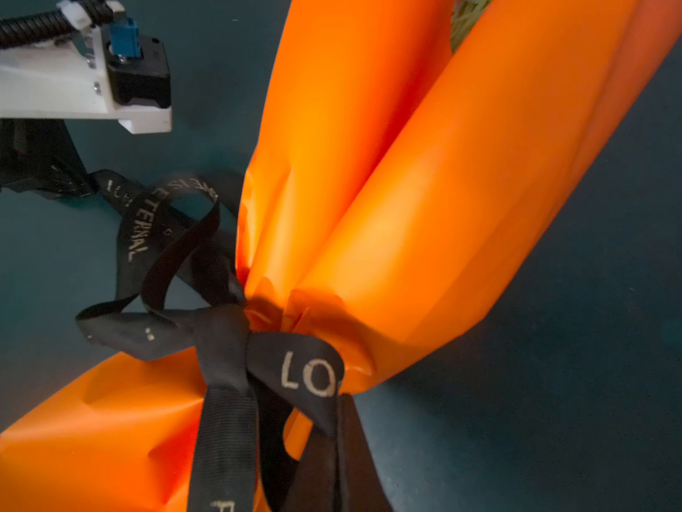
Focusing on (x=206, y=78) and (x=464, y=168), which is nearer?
(x=464, y=168)

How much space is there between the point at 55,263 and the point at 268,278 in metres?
0.241

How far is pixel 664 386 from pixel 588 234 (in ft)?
0.266

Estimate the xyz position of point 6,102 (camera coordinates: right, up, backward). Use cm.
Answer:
(-17.0, 7.3, -13.6)

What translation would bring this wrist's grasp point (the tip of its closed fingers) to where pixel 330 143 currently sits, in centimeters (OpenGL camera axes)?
(0.2, 8.6, -0.6)

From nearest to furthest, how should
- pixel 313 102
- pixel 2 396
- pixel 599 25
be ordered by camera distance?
pixel 599 25, pixel 313 102, pixel 2 396

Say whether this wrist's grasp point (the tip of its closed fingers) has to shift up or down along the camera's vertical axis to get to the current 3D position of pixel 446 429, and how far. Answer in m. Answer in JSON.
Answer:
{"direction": "down", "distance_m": 0.043}

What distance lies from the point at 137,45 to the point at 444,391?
0.849 feet

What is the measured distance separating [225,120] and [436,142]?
0.216m

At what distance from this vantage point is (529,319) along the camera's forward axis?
0.568 ft

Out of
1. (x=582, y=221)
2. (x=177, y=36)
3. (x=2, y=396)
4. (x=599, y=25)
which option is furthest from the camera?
(x=177, y=36)

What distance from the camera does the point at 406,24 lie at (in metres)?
0.090

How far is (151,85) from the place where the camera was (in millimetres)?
169

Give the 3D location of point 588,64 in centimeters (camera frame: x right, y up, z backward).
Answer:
(6.0, 4.4, -7.1)

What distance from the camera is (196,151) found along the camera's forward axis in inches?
9.27

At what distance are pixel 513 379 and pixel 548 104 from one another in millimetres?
145

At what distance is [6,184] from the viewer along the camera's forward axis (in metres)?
0.161

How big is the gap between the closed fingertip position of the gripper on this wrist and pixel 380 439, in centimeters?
9.6

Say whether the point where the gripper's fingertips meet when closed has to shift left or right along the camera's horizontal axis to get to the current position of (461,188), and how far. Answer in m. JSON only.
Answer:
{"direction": "right", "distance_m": 0.039}

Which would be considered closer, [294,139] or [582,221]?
[294,139]

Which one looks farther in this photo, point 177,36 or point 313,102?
point 177,36

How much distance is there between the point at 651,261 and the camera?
17.1cm

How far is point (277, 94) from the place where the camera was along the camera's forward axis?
112mm

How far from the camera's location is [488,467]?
16.1 centimetres

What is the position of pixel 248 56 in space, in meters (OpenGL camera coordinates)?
(-0.084, 0.168, -0.250)

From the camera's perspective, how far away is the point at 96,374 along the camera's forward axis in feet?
0.372
